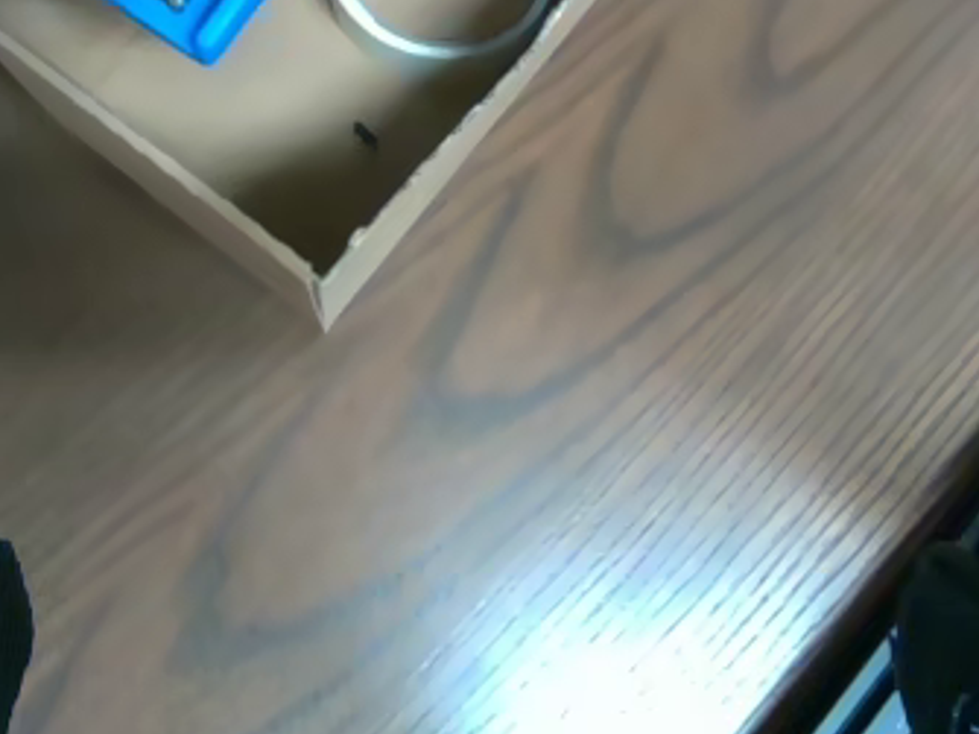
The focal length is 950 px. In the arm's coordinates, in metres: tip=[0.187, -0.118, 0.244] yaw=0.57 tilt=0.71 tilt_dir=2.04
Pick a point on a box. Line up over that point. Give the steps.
Box: pixel (235, 138)
Where the gripper would land: (388, 522)
Gap right in the image ≈ -0.064 m
Gap up in the image ≈ 0.143 m
Image right, in the arm's axes = (cos(yaw), sin(yaw)) = (cos(0.57), sin(0.57)) = (0.842, 0.540)
Image up, in the arm's axes = (-sin(yaw), cos(yaw)) = (-0.540, 0.842)
Move = gap right × image right + gap up × image up = -0.064 × (0.842, 0.540) + 0.143 × (-0.540, 0.842) = (-0.131, 0.086) m
Target = tip + move = (0.187, -0.118) + (-0.131, 0.086) = (0.056, -0.032) m
Distance to move = √((-0.131)² + 0.086²) = 0.157 m
Lined up before the move (within 0.02 m)? 0.157 ≥ 0.02, so no
